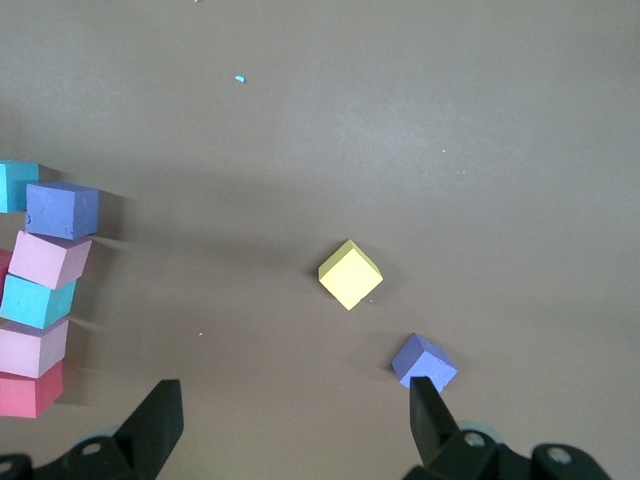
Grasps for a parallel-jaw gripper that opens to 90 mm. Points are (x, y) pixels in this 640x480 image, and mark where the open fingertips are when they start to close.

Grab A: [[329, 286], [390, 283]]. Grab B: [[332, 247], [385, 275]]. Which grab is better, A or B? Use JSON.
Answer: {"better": "B", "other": "finger_hits_object"}

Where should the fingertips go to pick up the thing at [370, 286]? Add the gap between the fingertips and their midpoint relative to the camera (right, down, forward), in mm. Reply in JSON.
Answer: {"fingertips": [[325, 293], [372, 251]], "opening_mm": 87, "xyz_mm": [37, 43, 532]}

